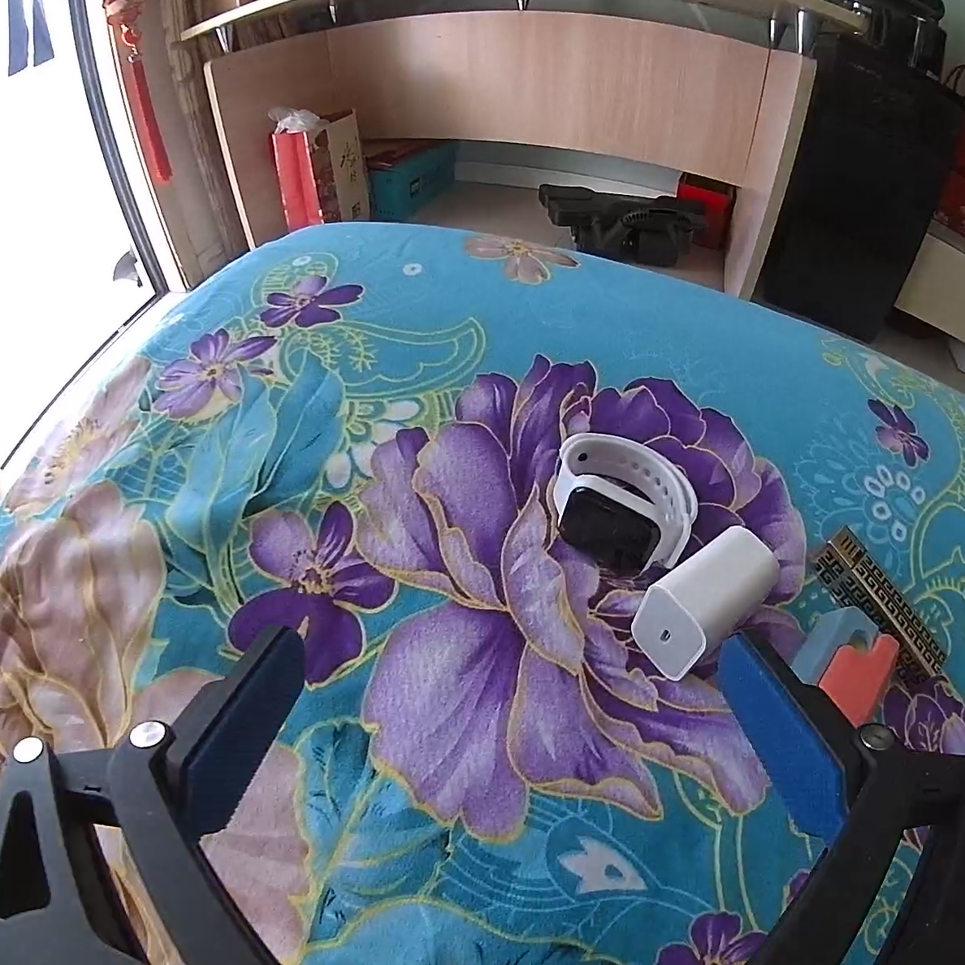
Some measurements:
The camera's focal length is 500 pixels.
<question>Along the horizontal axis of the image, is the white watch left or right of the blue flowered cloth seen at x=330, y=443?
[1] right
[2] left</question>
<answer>1</answer>
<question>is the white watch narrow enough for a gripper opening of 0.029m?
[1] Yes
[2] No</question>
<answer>2</answer>
